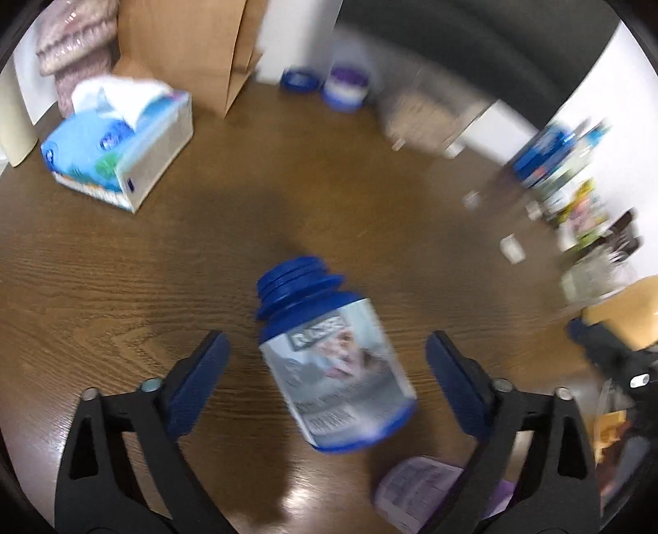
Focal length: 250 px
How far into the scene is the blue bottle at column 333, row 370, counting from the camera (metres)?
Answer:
About 0.099 metres.
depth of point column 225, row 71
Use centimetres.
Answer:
18.4 centimetres from the camera.
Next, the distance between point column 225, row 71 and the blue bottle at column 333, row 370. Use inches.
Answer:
Estimated: 10.6 inches.
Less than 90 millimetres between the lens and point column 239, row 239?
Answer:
No.
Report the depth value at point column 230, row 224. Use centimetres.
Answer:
I'd say 17.8 centimetres.
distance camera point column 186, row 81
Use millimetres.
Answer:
Roughly 184 millimetres from the viewpoint.
